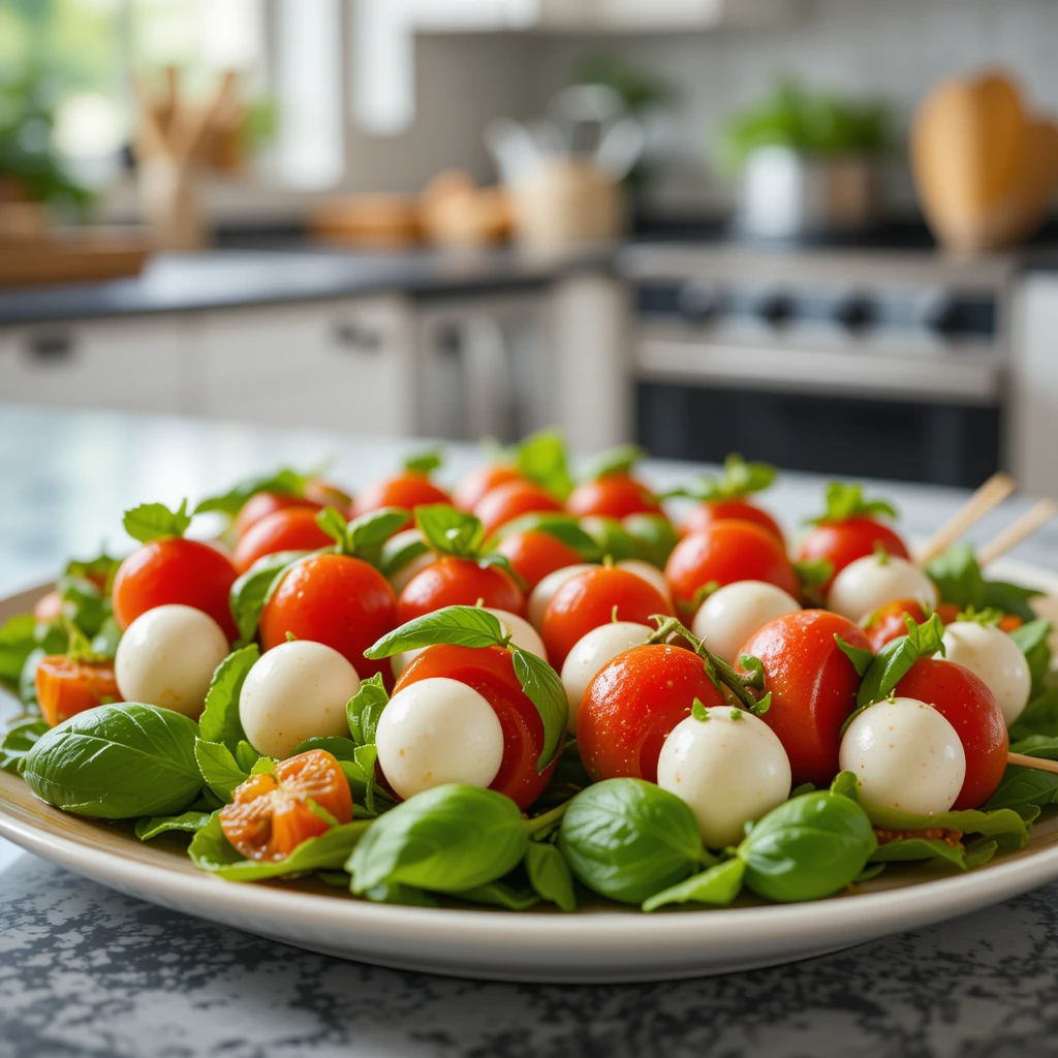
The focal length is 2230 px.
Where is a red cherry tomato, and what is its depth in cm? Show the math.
Pixel: (807, 688)
Edge pixels: (803, 610), (818, 785)
Span in the image = √((818 - 803)² + (785 - 610)²) = 176 px
Real span ≈ 3.3 cm
Distance = focal length × real span / span in the image = 2230 × 3.3 / 176 = 41.8 cm
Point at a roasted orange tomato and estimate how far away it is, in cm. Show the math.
Pixel: (287, 805)
Edge pixels: (227, 839), (344, 773)
Span in the image = √((344 - 227)² + (839 - 773)²) = 134 px
Real span ≈ 2.4 cm
Distance = focal length × real span / span in the image = 2230 × 2.4 / 134 = 39.9 cm
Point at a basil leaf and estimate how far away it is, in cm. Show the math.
Pixel: (441, 842)
Edge pixels: (346, 864), (522, 826)
Span in the image = √((522 - 346)² + (864 - 826)²) = 180 px
Real span ≈ 3.1 cm
Distance = focal length × real span / span in the image = 2230 × 3.1 / 180 = 38.4 cm
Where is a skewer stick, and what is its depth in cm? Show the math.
Pixel: (967, 517)
Edge pixels: (919, 562), (1009, 476)
Span in the image = √((1009 - 919)² + (562 - 476)²) = 124 px
Real span ≈ 3.1 cm
Distance = focal length × real span / span in the image = 2230 × 3.1 / 124 = 55.8 cm
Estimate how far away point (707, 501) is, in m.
0.573
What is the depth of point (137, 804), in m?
0.423
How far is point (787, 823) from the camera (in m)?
0.386
